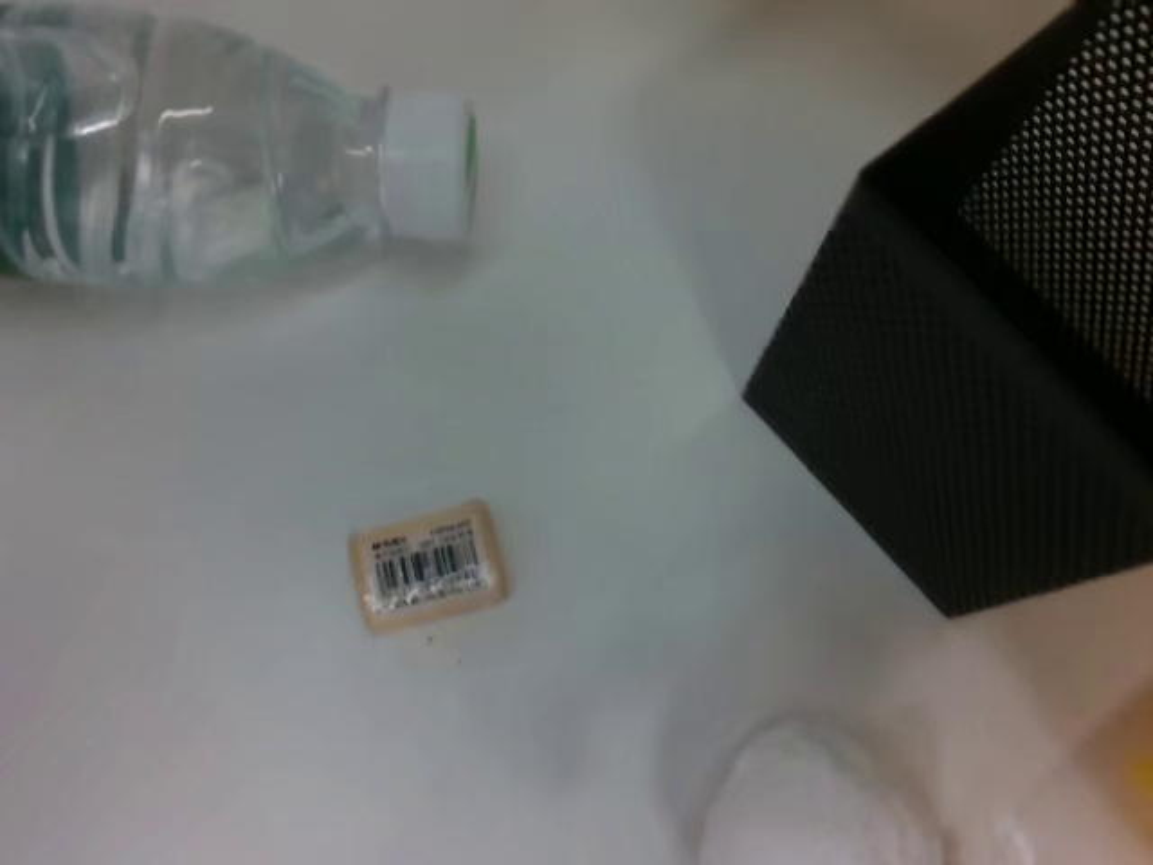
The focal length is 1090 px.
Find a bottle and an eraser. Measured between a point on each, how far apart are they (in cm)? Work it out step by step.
Bottle: pixel (173, 152), depth ~ 22.6 cm
Eraser: pixel (426, 568), depth ~ 24.8 cm
Offset across the image ~ 10.1 cm
Depth offset = 24.8 - 22.6 = 2.2 cm
Distance = sqrt(offset across the image**2 + depth offset**2) = sqrt(10.1**2 + 2.2**2) = 10.3 cm
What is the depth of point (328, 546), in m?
0.25
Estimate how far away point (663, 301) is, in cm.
27.0
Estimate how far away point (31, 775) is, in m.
0.24
